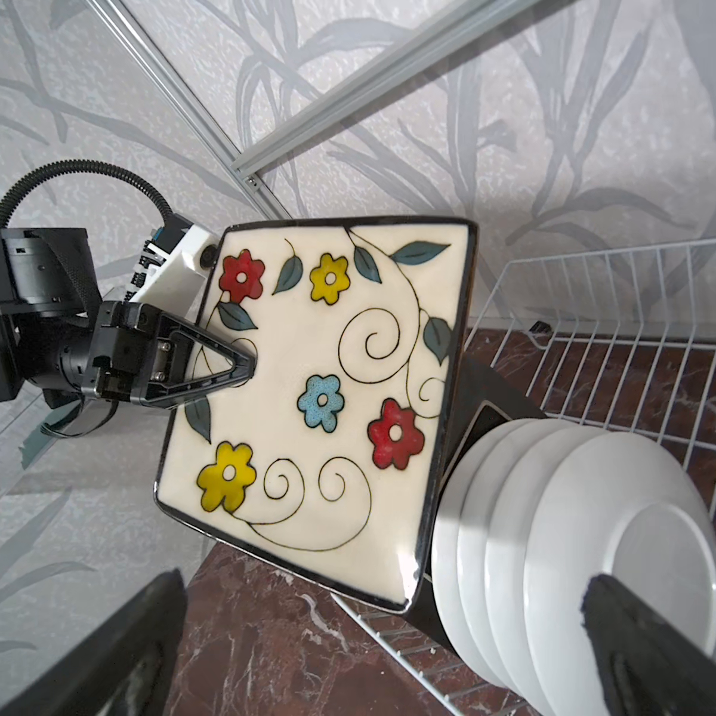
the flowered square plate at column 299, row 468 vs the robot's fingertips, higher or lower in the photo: higher
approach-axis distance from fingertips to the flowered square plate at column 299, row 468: 141 millimeters
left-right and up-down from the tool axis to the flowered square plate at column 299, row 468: left: 48 millimeters / down: 87 millimeters
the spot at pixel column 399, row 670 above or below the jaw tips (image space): below
